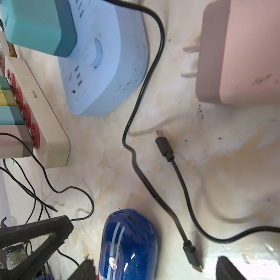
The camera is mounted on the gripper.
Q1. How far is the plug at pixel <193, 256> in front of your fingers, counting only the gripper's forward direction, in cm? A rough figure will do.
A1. 3 cm.

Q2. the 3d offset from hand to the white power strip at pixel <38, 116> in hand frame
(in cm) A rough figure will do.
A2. 17 cm left; 2 cm up; 21 cm forward.

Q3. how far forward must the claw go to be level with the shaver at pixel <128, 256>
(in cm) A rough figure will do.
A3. 4 cm.

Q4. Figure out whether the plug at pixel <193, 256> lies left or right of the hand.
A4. Right.

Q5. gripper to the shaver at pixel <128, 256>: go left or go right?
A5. Left.

